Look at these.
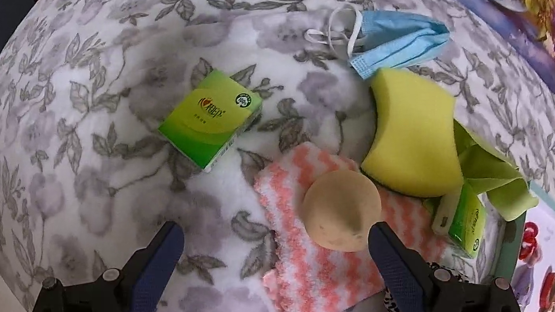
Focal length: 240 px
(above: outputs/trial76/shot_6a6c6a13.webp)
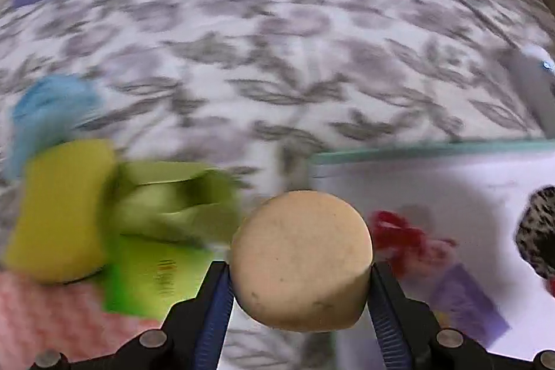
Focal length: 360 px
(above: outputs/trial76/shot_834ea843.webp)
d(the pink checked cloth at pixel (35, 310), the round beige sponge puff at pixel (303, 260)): 19.1 centimetres.
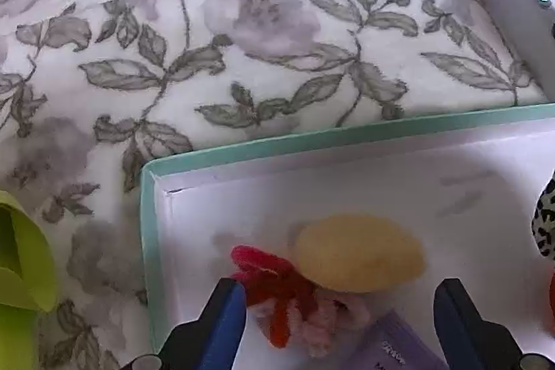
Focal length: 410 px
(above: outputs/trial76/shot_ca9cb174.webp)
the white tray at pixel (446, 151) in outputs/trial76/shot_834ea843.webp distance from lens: 24.5 centimetres.
